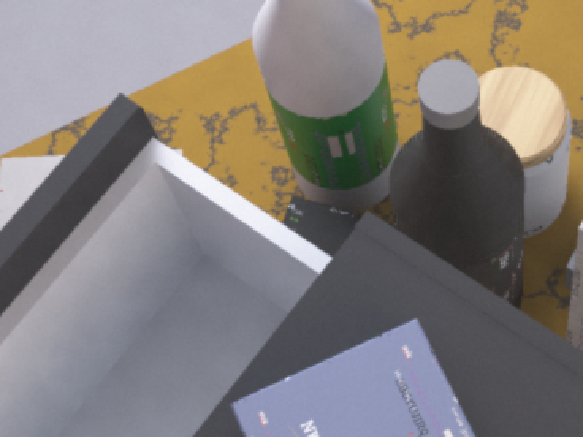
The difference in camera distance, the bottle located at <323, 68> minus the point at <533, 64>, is -0.21 m.
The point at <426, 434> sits 0.47 m from the camera.
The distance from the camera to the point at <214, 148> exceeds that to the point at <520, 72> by 0.15 m.
